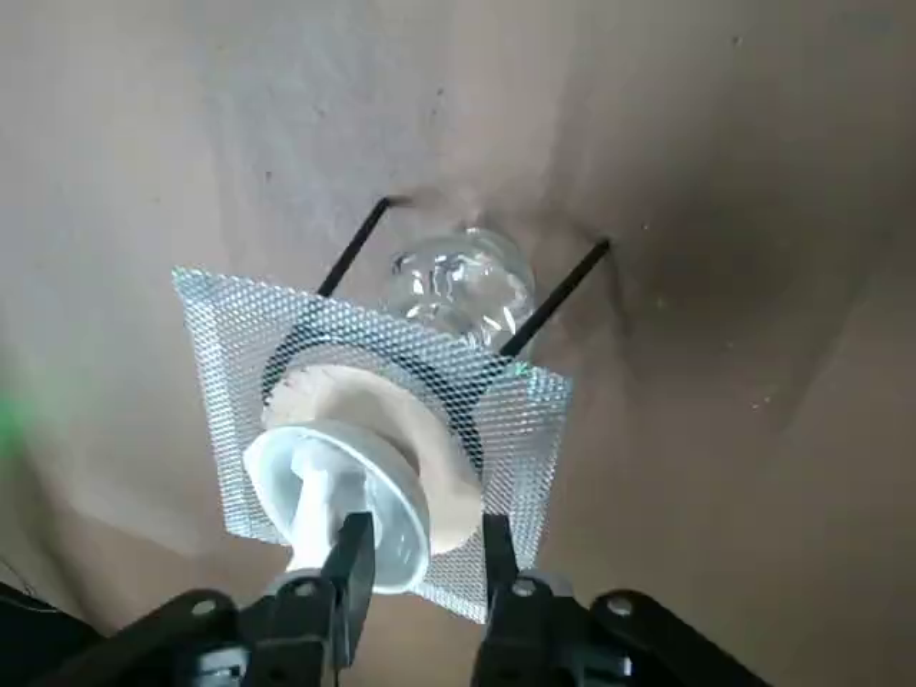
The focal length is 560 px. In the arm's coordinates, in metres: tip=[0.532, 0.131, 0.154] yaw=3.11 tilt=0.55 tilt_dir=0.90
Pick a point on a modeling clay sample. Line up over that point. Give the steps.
Modeling clay sample: pixel (314, 518)
Where the gripper would land: (429, 540)
Error right in the image ≈ -0.028 m
Error up in the image ≈ 0.010 m
Image right, in the arm's axes = (cos(yaw), sin(yaw)) = (cos(3.11), sin(3.11)) = (-1.000, 0.032)
Image up, in the arm's axes = (-sin(yaw), cos(yaw)) = (-0.032, -1.000)
Move = error right × image right + error up × image up = -0.028 × (-1.000, 0.032) + 0.010 × (-0.032, -1.000) = (0.028, -0.011) m
Goal = tip + move = (0.532, 0.131) + (0.028, -0.011) = (0.560, 0.120) m
Length of the move = √(0.028² + (-0.011)²) = 0.030 m
Lined up already (within 0.02 m)? 0.030 ≥ 0.02, so no
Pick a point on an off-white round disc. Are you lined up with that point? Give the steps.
Off-white round disc: pixel (445, 481)
Where the gripper would land: (429, 540)
Error right in the image ≈ 0.000 m
Error up in the image ≈ 0.010 m
Image right, in the arm's axes = (cos(yaw), sin(yaw)) = (cos(3.11), sin(3.11)) = (-1.000, 0.032)
Image up, in the arm's axes = (-sin(yaw), cos(yaw)) = (-0.032, -1.000)
Move = error right × image right + error up × image up = 0.000 × (-1.000, 0.032) + 0.010 × (-0.032, -1.000) = (0.000, -0.010) m
Goal = tip + move = (0.532, 0.131) + (0.000, -0.010) = (0.532, 0.121) m
Length of the move = √(0.000² + (-0.010)²) = 0.010 m
Lined up (within 0.02 m)? 0.010 < 0.02, so yes
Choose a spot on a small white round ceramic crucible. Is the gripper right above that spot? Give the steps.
Small white round ceramic crucible: pixel (385, 533)
Where the gripper would land: (429, 540)
Error right in the image ≈ -0.012 m
Error up in the image ≈ 0.001 m
Image right, in the arm's axes = (cos(yaw), sin(yaw)) = (cos(3.11), sin(3.11)) = (-1.000, 0.032)
Image up, in the arm's axes = (-sin(yaw), cos(yaw)) = (-0.032, -1.000)
Move = error right × image right + error up × image up = -0.012 × (-1.000, 0.032) + 0.001 × (-0.032, -1.000) = (0.012, -0.001) m
Goal = tip + move = (0.532, 0.131) + (0.012, -0.001) = (0.544, 0.130) m
Length of the move = √(0.012² + (-0.001)²) = 0.012 m
Lined up (within 0.02 m)? 0.012 < 0.02, so yes
